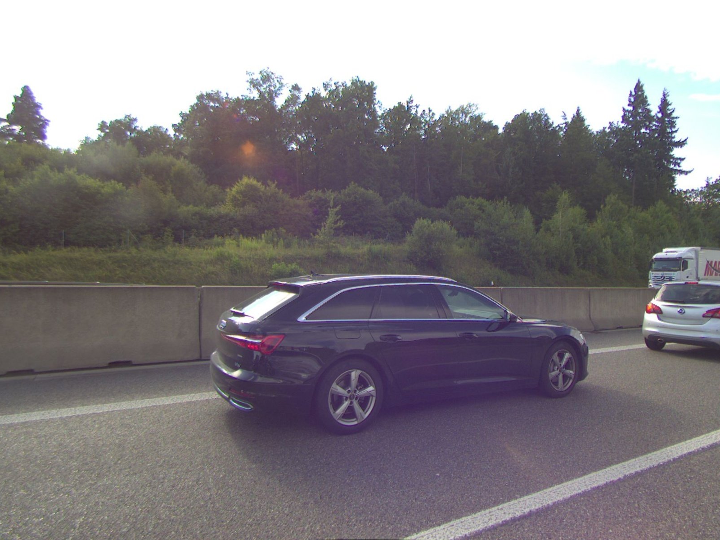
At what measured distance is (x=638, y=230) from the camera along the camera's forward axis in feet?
199

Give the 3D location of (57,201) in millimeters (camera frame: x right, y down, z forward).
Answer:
(-21169, -4622, 31596)

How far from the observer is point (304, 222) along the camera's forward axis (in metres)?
41.3

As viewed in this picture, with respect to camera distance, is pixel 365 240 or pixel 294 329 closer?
pixel 294 329

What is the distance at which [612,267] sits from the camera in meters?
50.3

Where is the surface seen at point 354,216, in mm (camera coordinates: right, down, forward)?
(-522, -5126, 44270)

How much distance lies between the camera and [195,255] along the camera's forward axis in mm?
29117

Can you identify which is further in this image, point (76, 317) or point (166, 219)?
point (166, 219)

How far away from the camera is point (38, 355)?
6352 millimetres

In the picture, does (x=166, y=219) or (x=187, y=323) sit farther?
(x=166, y=219)

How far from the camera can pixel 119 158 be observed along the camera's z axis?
53.8 meters

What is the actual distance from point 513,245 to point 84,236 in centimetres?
3511

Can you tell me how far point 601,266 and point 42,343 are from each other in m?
52.2

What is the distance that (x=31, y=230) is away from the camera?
29658 mm

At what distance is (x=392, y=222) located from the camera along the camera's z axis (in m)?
46.0

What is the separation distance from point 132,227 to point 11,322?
101 feet

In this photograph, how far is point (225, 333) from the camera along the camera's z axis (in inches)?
173

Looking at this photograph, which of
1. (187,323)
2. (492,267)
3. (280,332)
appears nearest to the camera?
(280,332)

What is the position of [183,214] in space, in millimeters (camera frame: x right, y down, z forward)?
(-14513, -4381, 36779)

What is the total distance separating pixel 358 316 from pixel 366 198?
134ft

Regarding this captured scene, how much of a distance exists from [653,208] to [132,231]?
7057 centimetres

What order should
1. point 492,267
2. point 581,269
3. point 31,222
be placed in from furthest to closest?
point 581,269
point 492,267
point 31,222

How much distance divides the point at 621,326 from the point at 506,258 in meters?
30.0
